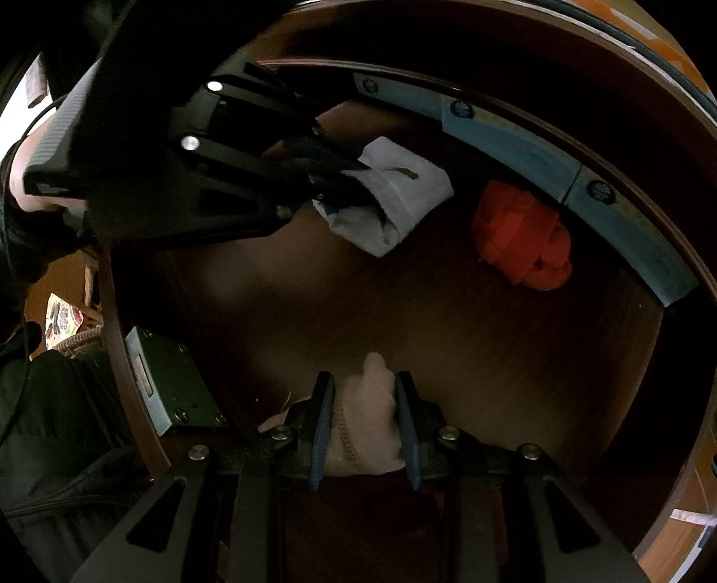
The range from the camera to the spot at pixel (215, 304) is 195 millimeters.
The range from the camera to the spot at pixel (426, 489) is 67 millimeters.
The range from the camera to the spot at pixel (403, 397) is 103 millimeters.
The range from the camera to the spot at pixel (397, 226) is 133 millimeters.
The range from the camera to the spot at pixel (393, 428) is 102 millimeters.
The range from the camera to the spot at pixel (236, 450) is 75 millimeters.
